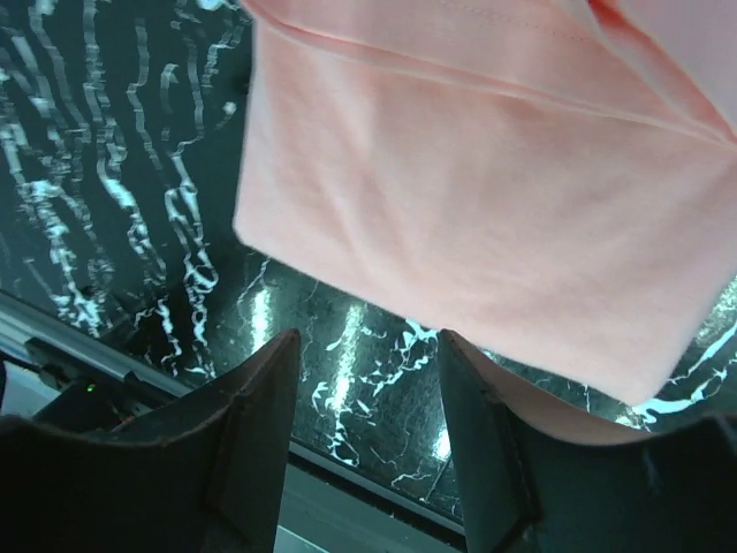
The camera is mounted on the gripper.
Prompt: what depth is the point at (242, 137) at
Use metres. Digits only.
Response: 0.24

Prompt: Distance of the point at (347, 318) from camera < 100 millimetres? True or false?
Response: false

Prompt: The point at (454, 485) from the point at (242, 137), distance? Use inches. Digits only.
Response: 11

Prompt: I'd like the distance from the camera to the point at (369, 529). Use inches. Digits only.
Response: 16

